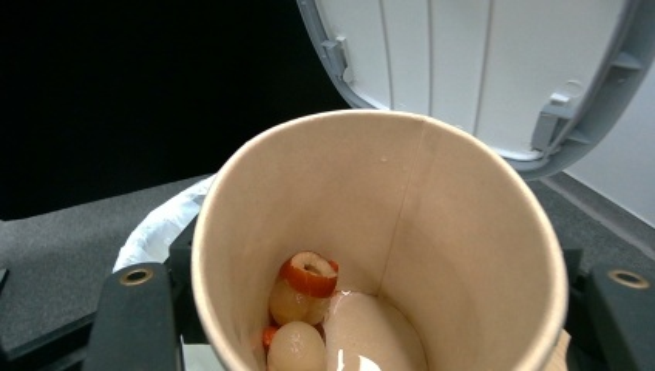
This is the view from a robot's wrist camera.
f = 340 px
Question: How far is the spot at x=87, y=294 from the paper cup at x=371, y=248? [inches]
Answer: 52.9 inches

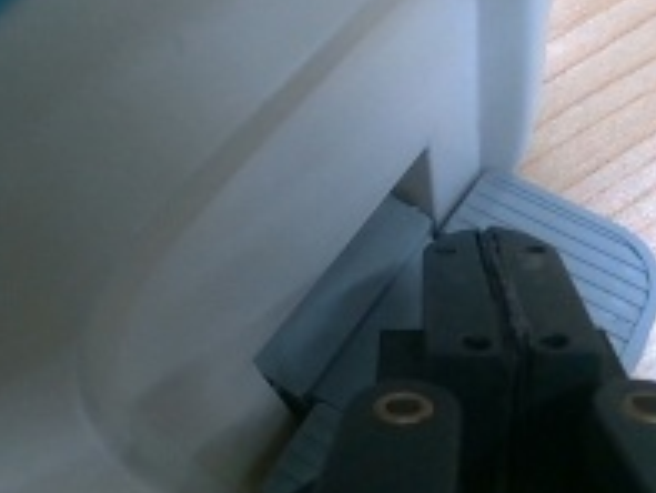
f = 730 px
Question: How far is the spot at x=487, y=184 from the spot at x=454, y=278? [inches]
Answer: 1.4 inches

